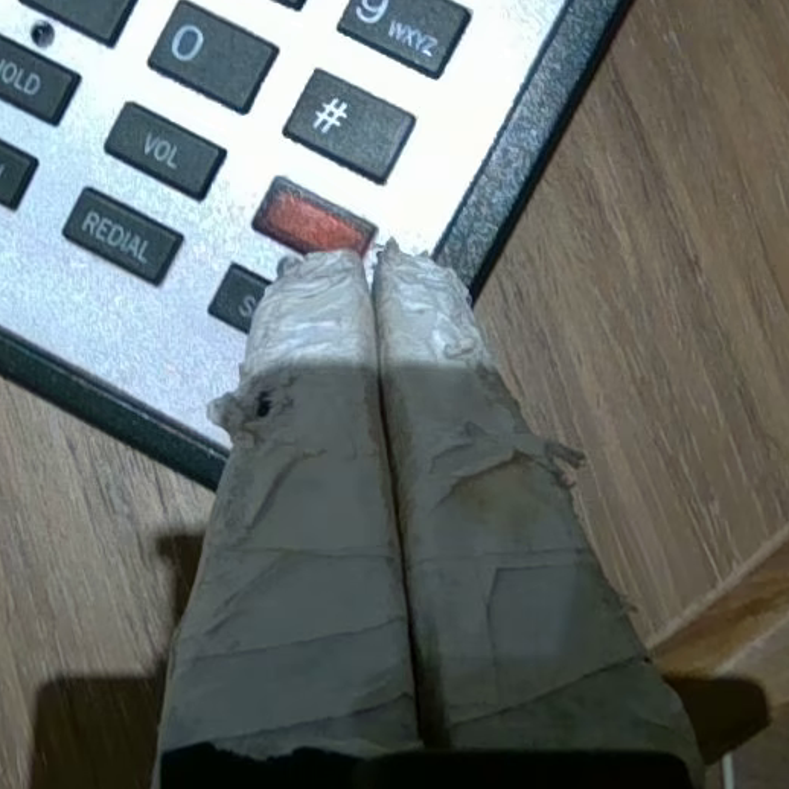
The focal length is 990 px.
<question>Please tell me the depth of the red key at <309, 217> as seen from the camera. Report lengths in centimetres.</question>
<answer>~13 centimetres</answer>
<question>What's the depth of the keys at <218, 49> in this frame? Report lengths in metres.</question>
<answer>~0.13 metres</answer>
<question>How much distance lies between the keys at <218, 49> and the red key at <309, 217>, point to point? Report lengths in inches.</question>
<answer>~1 inch</answer>
